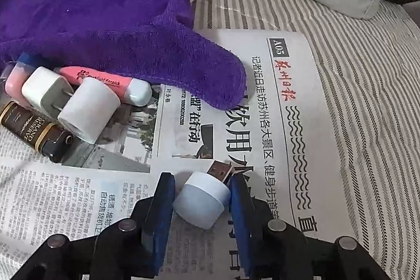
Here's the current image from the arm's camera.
| the small white USB night light at (203, 199) width across | 23 millimetres. |
| more distant of the small white USB night light at (203, 199) / the dark brown tube at (37, 134) | The dark brown tube. |
| the striped bed sheet at (390, 108) distance to camera | 157 millimetres. |
